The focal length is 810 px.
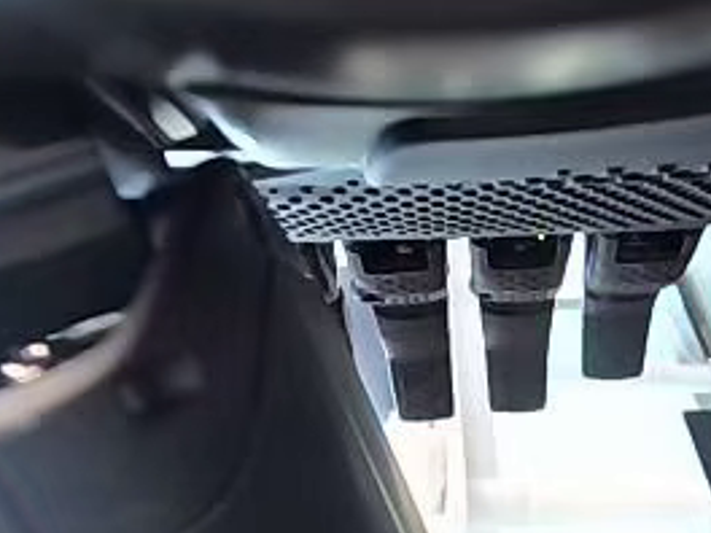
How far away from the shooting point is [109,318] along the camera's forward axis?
5.9 centimetres

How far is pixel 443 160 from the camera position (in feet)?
0.204

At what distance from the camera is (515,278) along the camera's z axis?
0.149m

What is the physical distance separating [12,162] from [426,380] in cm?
12.1

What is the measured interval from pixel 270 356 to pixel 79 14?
2.5 centimetres

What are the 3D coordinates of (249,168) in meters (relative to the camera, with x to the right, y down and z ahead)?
(-0.008, -0.008, 0.067)

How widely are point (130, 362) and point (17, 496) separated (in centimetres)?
1.1

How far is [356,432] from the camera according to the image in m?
0.069

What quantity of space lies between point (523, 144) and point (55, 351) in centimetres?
3.5

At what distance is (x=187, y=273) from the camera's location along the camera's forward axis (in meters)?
0.057

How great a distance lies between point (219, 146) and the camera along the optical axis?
2.39 inches

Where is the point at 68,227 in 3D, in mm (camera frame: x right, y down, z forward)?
(-18, -2, 57)

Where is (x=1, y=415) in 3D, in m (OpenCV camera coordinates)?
(-0.021, 0.009, 0.052)

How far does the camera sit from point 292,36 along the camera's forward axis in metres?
0.050

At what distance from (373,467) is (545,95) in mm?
35

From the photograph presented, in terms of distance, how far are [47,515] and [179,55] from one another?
0.030 m

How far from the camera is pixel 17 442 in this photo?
5.2 cm

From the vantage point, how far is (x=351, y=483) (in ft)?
0.216
